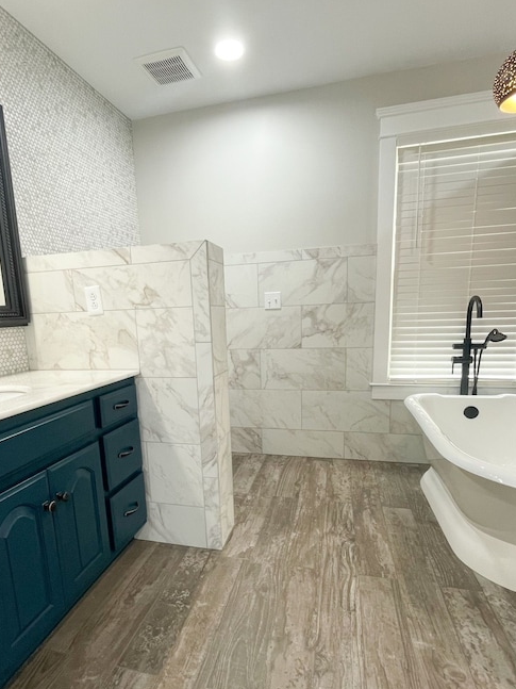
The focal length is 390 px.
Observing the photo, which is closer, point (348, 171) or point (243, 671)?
point (243, 671)

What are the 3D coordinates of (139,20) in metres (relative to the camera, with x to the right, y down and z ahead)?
(-0.61, -1.61, 2.08)

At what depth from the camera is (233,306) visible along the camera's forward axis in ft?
9.86

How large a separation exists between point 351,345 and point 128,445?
1.76m

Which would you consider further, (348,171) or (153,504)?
(348,171)

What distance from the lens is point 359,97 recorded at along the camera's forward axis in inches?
109

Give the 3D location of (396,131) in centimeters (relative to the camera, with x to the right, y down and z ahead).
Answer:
(87, -134, 269)

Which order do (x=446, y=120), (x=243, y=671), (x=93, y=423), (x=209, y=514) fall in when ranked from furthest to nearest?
(x=446, y=120), (x=209, y=514), (x=93, y=423), (x=243, y=671)

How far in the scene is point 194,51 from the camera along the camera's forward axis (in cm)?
235

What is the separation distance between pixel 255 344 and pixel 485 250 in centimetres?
163

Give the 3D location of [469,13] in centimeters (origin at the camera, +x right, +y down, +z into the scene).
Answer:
(107, -168, 224)

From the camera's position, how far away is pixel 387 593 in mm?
1527

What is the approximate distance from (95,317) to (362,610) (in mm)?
1712

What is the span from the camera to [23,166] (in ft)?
6.43

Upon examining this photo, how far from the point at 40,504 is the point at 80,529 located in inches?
10.8

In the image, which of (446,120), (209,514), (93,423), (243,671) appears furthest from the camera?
(446,120)

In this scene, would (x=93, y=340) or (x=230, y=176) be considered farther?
(x=230, y=176)

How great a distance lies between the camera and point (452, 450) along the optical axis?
65.6 inches

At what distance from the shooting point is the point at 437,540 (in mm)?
1887

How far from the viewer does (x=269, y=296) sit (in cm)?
293

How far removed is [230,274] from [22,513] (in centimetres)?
221

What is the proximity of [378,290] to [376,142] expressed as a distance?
96 centimetres

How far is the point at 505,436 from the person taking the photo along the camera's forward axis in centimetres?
241
